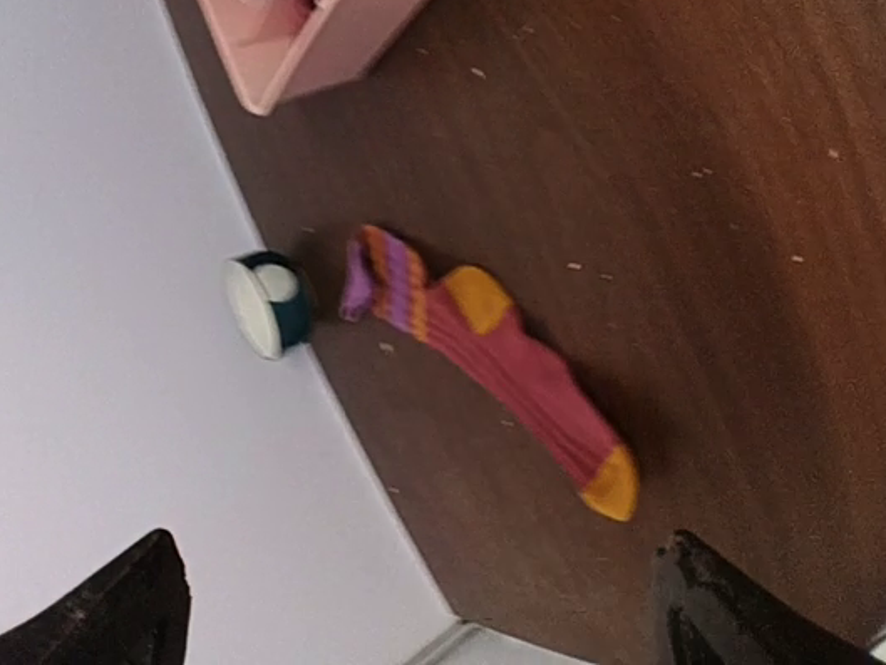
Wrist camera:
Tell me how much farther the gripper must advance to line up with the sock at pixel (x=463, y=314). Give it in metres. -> That'd be 0.274 m.
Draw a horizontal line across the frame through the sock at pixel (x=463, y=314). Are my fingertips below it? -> Yes.
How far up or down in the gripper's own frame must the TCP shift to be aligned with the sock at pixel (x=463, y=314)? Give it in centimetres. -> Go 9.0 cm down.
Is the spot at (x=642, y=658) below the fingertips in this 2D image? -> Yes.
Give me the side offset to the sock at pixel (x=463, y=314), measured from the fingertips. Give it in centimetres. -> Around 2.9 cm right.
